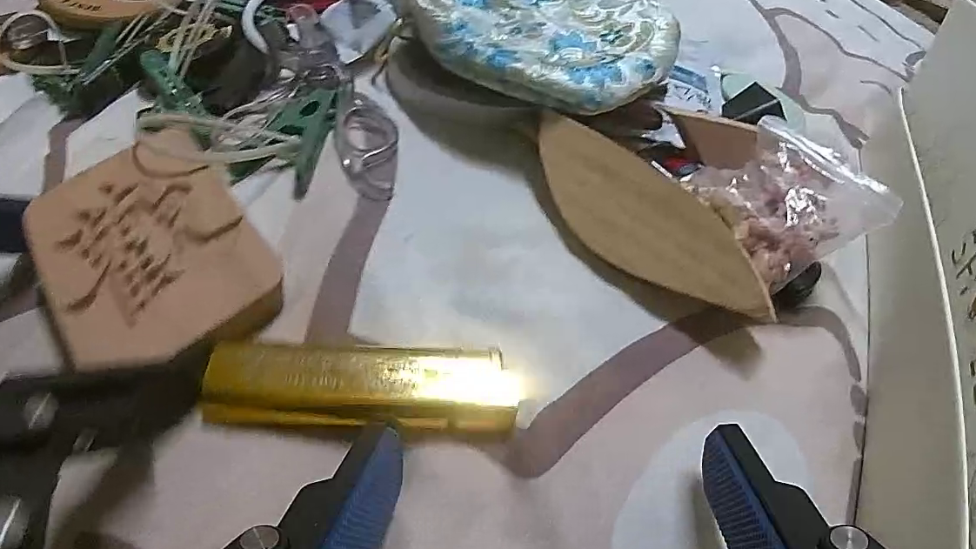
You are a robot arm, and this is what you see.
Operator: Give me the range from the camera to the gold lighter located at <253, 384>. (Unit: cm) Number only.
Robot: 11.2
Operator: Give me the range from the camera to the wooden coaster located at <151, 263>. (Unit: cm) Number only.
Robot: 11.3
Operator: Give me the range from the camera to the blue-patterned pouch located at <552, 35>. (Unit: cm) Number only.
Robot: 18.4
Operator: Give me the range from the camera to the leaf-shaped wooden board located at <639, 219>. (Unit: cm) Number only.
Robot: 15.9
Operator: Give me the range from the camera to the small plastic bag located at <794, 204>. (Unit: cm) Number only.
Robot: 16.4
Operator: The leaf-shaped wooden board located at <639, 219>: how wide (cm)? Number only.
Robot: 3.1
